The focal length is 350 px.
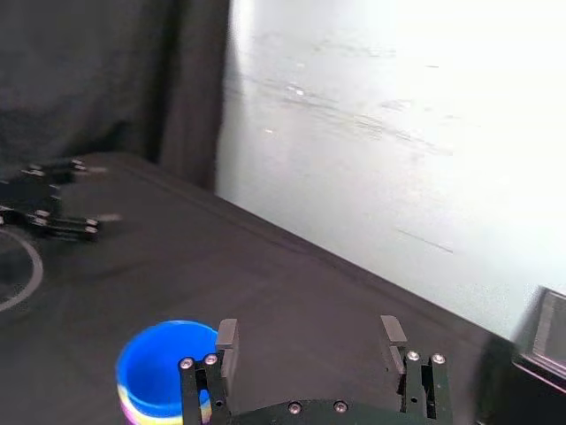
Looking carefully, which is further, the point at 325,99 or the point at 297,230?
the point at 297,230

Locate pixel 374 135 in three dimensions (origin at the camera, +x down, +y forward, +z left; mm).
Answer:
(-171, 715, -181)

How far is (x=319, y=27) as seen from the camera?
725 mm

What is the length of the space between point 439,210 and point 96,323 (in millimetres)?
596

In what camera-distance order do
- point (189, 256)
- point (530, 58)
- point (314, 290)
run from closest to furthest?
1. point (314, 290)
2. point (189, 256)
3. point (530, 58)

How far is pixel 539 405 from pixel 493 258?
1.375ft

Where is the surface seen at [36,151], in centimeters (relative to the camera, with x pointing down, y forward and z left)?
(-14.0, 72.6, 52.6)

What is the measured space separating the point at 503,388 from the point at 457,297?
451 millimetres

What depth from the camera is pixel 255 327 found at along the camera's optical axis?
384 mm

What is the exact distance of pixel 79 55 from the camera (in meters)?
0.684

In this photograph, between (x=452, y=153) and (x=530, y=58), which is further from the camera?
(x=452, y=153)

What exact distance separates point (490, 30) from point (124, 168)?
2.357 feet

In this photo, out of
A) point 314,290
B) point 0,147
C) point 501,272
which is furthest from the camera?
point 0,147

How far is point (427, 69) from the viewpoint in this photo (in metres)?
0.616

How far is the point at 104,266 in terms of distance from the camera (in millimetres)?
445

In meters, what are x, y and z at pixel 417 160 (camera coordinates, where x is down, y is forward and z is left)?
(-0.111, 0.672, -0.254)

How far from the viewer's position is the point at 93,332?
1.148 feet

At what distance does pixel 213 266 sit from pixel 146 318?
0.119 meters

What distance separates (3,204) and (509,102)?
2.240ft

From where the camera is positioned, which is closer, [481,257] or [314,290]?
[314,290]

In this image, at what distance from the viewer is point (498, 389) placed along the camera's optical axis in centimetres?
29.4

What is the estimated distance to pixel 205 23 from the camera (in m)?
0.760

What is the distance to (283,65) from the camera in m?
0.809
